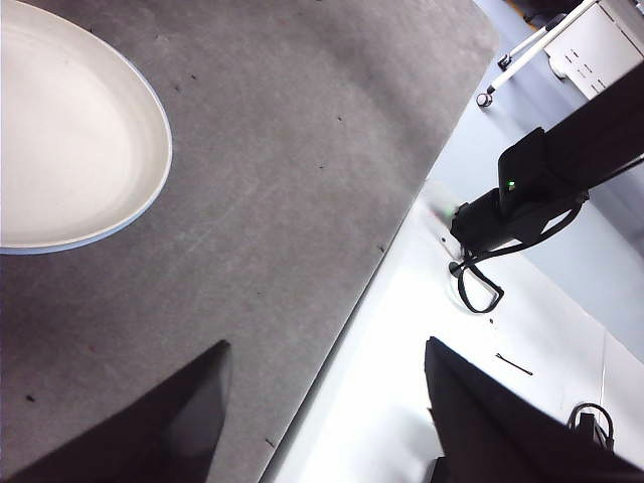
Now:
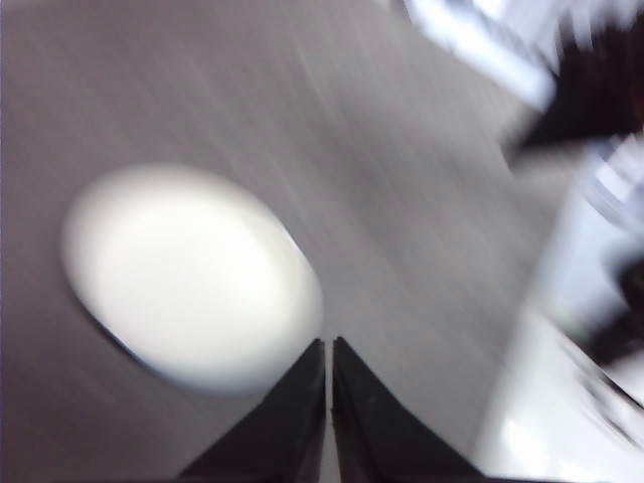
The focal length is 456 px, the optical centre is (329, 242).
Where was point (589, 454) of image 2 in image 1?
[453, 341]
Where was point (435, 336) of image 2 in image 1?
[322, 225]
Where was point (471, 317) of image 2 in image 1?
[361, 206]
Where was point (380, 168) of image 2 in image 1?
[275, 18]
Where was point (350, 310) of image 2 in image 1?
[229, 190]
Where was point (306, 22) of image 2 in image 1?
out of view
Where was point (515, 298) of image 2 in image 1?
[406, 188]
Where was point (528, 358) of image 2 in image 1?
[411, 250]
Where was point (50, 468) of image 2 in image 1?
out of view
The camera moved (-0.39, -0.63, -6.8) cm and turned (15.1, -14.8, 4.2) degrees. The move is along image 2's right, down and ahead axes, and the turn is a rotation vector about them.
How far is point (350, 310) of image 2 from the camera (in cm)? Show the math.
Match in image 1: (229, 190)
Lens distortion: small
Corrected for the turn = (229, 190) rotated by (-15.1, 14.8, -4.2) degrees = (350, 314)
Parallax in y = 314 - 310 = 4 px, too small to triangulate
Depth by eye ≈ 47.9 cm
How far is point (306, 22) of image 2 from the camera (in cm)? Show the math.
Match in image 1: out of view, so can't triangulate
Depth by eye ≈ 81.5 cm
